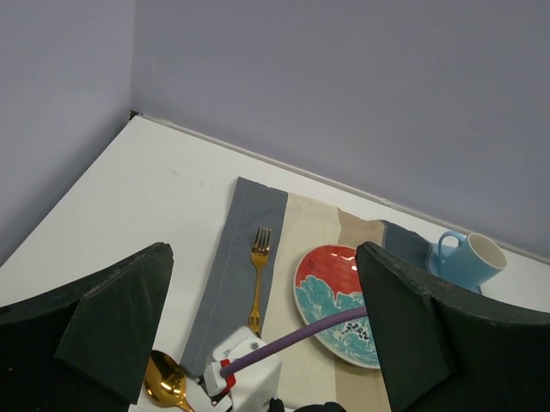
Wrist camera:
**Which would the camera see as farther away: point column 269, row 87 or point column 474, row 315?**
Point column 269, row 87

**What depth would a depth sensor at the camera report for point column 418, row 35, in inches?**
Around 22.8 inches

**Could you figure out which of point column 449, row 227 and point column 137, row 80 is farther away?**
Point column 449, row 227

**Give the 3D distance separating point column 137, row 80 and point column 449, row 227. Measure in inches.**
Around 31.6 inches

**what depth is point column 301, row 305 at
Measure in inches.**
Around 19.5 inches

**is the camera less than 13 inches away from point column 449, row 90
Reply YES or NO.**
NO

